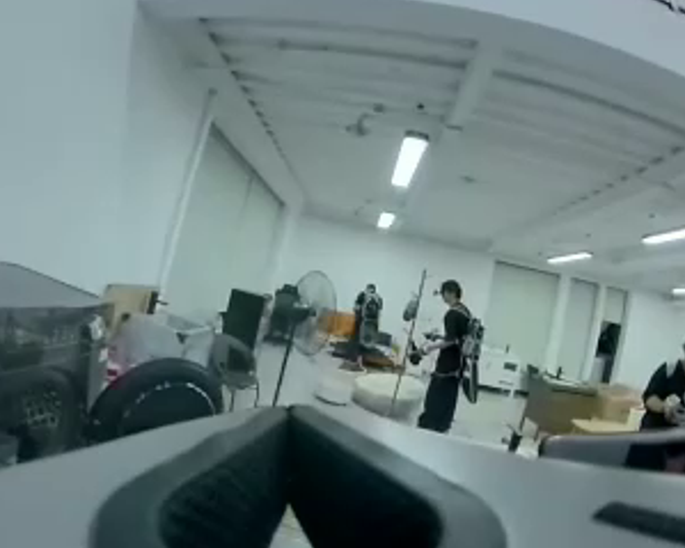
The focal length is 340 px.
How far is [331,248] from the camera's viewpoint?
5.917m

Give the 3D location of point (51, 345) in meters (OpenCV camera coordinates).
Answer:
(-0.645, 0.178, 0.612)

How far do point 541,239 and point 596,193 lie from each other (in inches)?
85.65

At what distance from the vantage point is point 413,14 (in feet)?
4.504

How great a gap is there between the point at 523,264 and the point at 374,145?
4.266 m

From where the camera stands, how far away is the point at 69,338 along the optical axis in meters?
0.671

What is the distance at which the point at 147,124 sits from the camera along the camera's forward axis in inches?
72.04

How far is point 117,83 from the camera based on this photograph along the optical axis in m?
1.466

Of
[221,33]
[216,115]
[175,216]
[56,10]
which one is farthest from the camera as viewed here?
[216,115]

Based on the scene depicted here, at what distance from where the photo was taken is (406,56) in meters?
1.996

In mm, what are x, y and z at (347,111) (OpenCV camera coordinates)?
(71, -1455, 2911)

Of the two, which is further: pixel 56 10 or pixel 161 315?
pixel 161 315

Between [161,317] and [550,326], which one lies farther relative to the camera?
[550,326]

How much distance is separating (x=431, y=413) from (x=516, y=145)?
9.926 feet

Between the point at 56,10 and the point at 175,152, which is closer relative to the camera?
the point at 56,10

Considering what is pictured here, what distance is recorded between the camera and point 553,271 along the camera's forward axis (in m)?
6.296

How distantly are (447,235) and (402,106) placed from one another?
3667mm

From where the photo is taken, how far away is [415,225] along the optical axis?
5855 mm

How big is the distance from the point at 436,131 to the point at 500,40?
57.14 inches

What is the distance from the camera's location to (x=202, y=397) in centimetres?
102.9

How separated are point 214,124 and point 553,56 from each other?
272.6 centimetres

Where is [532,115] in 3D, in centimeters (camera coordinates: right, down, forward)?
(145.6, -113.9, 232.9)

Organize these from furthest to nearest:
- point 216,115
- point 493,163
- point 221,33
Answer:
point 493,163 → point 216,115 → point 221,33
